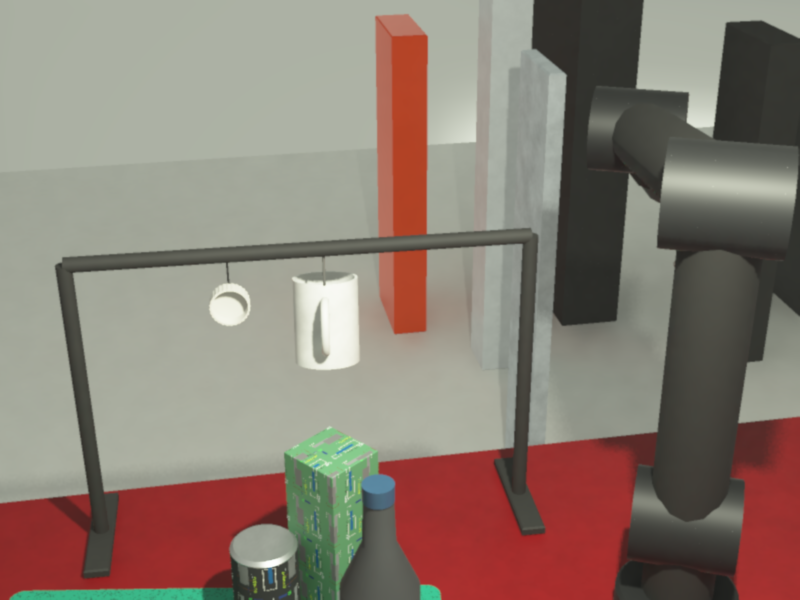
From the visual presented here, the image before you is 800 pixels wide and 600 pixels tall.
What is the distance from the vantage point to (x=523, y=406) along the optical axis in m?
1.454

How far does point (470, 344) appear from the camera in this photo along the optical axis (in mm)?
3836

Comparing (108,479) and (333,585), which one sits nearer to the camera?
(333,585)

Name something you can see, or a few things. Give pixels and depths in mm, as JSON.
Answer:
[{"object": "cap", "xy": [229, 304], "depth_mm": 1341}]

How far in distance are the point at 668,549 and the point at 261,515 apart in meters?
0.533

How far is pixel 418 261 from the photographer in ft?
12.461

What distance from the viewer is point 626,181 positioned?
3.755 m

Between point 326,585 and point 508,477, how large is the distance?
1.179 ft

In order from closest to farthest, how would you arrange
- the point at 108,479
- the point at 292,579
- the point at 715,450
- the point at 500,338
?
the point at 715,450 < the point at 292,579 < the point at 108,479 < the point at 500,338

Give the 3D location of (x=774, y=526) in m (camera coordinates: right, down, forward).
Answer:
(0.474, 0.286, 1.468)

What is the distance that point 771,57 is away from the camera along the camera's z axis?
10.727 ft

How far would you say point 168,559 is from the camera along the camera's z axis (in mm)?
1416

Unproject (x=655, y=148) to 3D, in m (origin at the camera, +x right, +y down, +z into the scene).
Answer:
(0.266, -0.157, 1.207)

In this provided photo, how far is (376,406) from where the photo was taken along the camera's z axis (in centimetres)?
348.5

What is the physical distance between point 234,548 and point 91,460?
24.8cm

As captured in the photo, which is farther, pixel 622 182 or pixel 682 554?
pixel 622 182

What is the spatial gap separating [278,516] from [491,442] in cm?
186.2

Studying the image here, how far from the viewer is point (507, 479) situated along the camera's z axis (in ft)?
5.065
